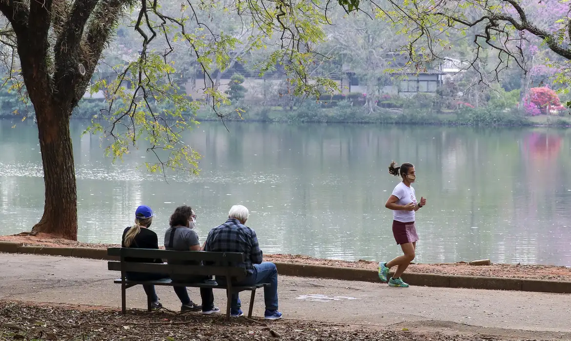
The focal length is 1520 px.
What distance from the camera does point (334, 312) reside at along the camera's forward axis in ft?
47.6

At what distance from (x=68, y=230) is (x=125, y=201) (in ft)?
75.8

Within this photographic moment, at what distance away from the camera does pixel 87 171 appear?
66.6 metres

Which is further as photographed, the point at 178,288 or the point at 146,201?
the point at 146,201

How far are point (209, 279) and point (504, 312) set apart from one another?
10.4ft

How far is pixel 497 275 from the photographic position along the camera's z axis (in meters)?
19.1

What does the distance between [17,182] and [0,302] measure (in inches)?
1730

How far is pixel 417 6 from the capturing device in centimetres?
2425

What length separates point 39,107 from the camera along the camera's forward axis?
25.2 metres

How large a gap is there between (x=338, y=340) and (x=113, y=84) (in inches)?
713

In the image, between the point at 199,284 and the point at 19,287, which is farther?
the point at 19,287

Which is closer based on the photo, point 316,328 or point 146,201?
point 316,328

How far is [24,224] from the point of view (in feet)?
130

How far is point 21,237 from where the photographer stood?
2431cm

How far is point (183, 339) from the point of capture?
1125 centimetres

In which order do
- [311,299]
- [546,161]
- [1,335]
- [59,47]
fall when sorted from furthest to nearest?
[546,161] → [59,47] → [311,299] → [1,335]

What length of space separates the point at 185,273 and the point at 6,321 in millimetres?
1645

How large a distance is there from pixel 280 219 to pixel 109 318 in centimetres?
3003

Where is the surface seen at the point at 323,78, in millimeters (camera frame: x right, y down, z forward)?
(576, -1408, 23094)

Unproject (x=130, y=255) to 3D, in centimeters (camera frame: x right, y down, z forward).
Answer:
(-132, 72, 1292)

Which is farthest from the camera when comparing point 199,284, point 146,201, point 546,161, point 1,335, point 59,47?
point 546,161

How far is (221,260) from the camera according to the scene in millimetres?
12391

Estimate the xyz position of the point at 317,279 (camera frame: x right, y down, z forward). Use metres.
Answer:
(0.39, 1.33, 18.53)
